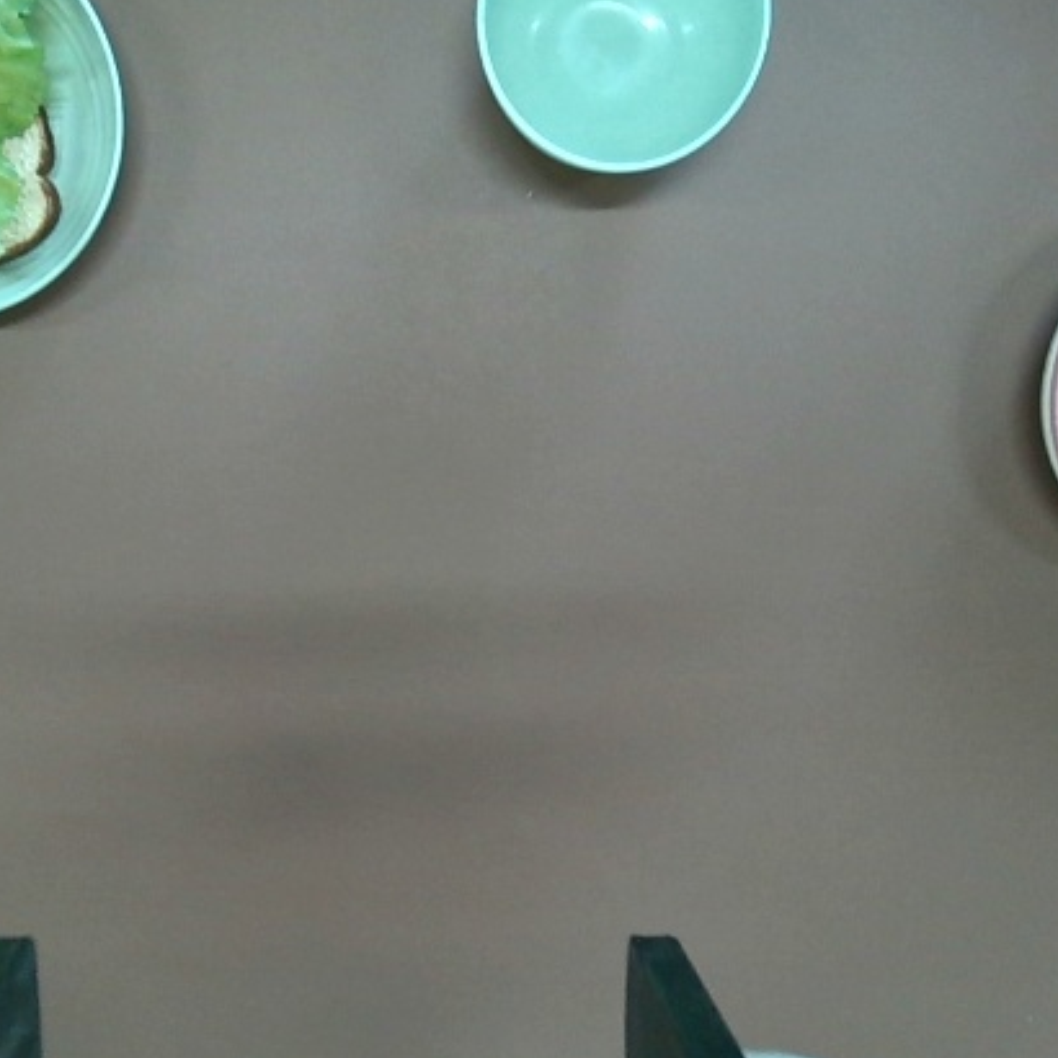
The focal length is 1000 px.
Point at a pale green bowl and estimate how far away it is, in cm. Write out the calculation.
Location: (623, 55)
Edge pixels: (483, 61), (762, 61)
Size in pixels = 762 − 483 = 279 px
True size ≈ 12.7 cm
Distance from the camera = focal length × true size / size in pixels = 1000 × 12.7 / 279 = 45.5 cm
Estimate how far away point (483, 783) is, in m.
0.574
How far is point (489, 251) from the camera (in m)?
0.521
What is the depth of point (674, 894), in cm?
58.5
